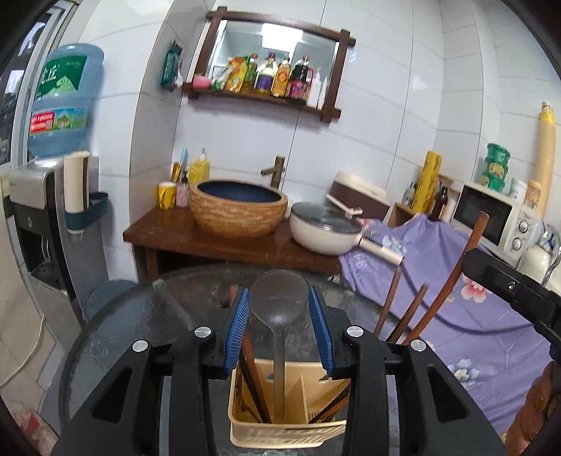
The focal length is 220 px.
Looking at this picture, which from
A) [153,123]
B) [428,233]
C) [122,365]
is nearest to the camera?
[122,365]

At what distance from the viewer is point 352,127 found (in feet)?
3.208

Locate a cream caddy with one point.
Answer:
[281, 430]

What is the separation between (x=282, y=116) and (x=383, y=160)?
60.4 cm

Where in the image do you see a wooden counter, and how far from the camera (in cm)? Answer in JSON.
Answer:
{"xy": [168, 232], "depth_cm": 69.0}

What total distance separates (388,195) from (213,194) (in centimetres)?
97.6

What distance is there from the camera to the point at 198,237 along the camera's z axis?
2.297ft

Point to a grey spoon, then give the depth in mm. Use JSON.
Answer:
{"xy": [279, 298], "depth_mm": 128}

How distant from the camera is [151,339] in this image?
0.311 m

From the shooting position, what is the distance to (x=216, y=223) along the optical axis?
2.255ft

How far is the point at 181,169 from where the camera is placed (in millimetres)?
926

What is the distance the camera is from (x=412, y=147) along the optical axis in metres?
1.039

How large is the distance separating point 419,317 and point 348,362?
74.7 centimetres

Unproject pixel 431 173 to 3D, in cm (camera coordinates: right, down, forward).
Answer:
(82.2, -34.1, 91.8)

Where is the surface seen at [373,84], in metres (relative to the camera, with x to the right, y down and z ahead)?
(0.510, -0.825, 0.872)

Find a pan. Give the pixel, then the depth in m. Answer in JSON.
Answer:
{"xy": [324, 232], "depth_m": 0.703}

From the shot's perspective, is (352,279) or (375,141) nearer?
(352,279)

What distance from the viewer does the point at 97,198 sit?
1.777 feet

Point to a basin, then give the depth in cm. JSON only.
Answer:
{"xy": [238, 210], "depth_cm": 66.0}

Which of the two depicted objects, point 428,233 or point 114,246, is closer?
point 114,246

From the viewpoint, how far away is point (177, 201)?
0.907 m

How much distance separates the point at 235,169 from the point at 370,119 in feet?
2.511
